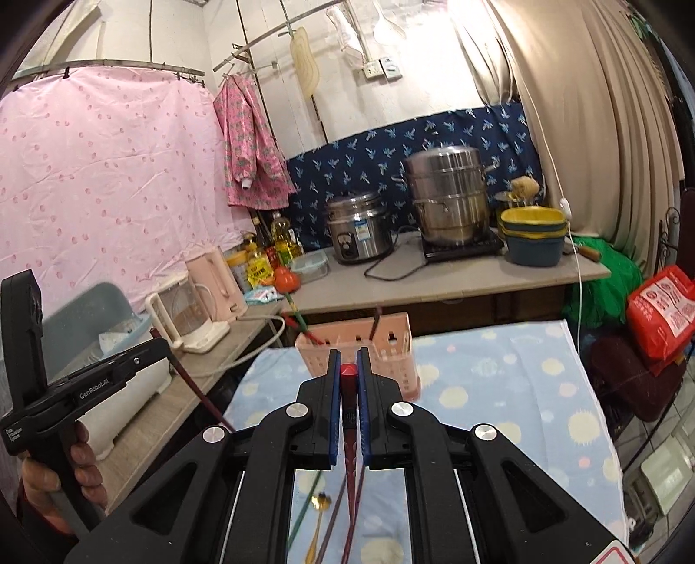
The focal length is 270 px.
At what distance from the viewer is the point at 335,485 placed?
319mm

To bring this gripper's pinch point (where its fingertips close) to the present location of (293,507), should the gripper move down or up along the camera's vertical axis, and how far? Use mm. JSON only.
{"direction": "down", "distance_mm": 276}

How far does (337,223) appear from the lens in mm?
1004

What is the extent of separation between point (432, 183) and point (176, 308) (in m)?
0.851

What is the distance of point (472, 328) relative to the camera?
83.9 cm

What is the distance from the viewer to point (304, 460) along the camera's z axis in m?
0.062

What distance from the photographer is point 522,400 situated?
1.127 feet

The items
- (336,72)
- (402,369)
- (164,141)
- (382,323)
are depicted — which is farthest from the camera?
(336,72)

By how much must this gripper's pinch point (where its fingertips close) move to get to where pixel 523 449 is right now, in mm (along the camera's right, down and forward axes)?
(241, 184, 139)

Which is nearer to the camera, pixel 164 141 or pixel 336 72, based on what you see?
pixel 164 141

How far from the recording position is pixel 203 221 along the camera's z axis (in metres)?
1.030

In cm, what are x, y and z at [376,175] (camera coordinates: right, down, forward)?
(12.1, -52.4, 113.6)

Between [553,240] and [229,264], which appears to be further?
[229,264]

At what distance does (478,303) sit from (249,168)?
106.7 centimetres

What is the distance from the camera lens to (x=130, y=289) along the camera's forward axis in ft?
2.197

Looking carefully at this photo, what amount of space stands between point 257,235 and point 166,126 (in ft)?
2.257

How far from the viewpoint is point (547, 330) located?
461 mm

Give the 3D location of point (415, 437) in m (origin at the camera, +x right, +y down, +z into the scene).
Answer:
(0.017, 0.038, 0.061)

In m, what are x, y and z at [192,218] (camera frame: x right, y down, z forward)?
(-0.661, -0.309, 0.967)

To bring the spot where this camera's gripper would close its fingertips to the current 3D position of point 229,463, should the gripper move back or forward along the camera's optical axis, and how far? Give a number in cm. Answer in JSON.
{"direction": "back", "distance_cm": 7.4}

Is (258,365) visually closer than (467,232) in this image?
Yes

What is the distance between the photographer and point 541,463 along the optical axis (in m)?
0.234

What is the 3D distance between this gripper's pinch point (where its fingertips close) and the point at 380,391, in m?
0.044

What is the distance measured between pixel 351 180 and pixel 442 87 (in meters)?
0.665

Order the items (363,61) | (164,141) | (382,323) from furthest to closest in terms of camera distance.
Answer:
(363,61)
(164,141)
(382,323)

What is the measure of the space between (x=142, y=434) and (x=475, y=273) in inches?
37.90

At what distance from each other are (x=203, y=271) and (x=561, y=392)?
3.039ft
